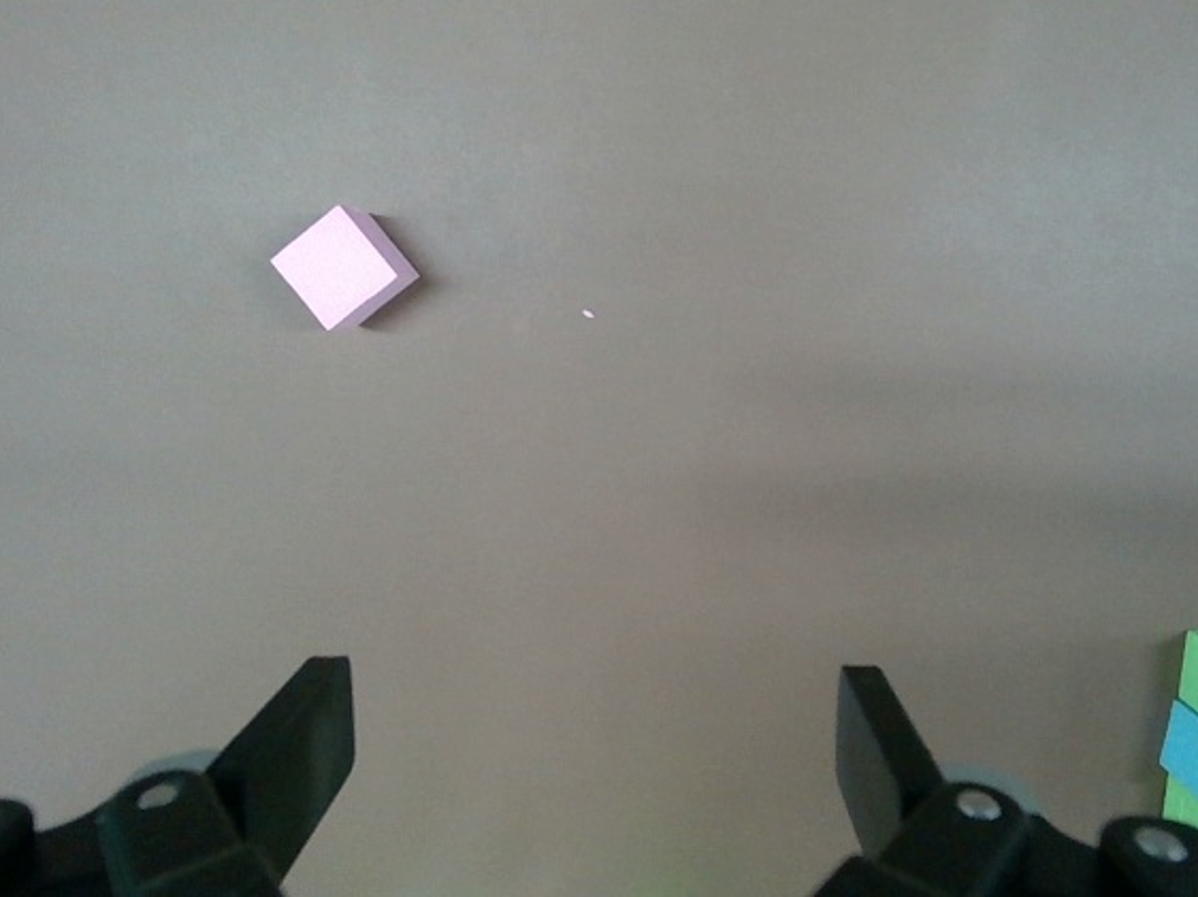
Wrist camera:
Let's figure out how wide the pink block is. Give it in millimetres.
Roughly 69 mm.

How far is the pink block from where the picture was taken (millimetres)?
About 530 mm.

